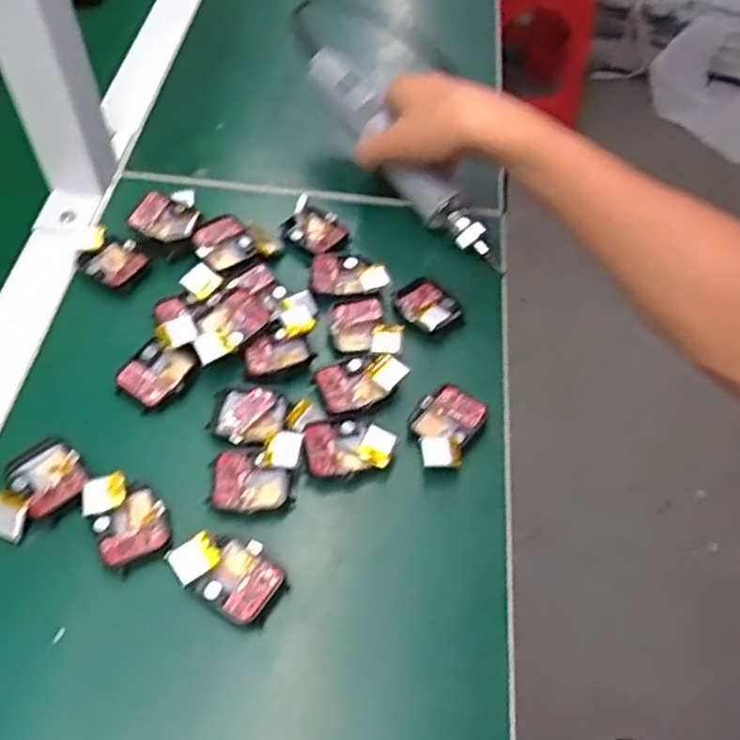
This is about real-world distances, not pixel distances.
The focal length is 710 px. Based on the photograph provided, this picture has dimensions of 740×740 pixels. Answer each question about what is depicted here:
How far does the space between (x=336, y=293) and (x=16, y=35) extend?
250mm

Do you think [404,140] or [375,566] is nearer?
[375,566]

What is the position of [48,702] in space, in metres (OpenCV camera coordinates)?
(-0.151, 0.156, 0.330)

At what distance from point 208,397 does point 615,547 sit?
34.65 inches

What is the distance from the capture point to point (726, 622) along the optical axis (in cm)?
111.1

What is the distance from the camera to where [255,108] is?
0.763 metres

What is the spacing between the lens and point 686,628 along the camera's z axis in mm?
1116

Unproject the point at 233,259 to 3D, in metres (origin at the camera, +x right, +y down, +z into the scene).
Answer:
(-0.095, -0.077, 0.489)

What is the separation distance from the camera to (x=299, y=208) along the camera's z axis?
50.4 centimetres

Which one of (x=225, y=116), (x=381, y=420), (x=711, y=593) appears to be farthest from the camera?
(x=711, y=593)

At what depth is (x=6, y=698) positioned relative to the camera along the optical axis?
0.330 meters

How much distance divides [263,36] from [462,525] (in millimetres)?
555

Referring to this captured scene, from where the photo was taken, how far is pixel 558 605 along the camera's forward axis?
111.3 centimetres

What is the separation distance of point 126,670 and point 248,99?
0.602 m

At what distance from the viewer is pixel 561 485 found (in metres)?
1.053

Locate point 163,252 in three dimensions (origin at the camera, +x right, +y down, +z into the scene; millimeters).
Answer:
(-142, -81, 485)

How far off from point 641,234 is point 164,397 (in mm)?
299

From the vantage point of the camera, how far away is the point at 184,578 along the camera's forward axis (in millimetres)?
354

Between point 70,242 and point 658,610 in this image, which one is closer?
point 70,242

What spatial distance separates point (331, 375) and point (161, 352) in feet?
0.349

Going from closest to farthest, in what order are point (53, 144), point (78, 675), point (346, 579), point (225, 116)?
point (78, 675) → point (346, 579) → point (53, 144) → point (225, 116)

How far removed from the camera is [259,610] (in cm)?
35.3

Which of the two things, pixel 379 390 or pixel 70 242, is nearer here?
pixel 379 390
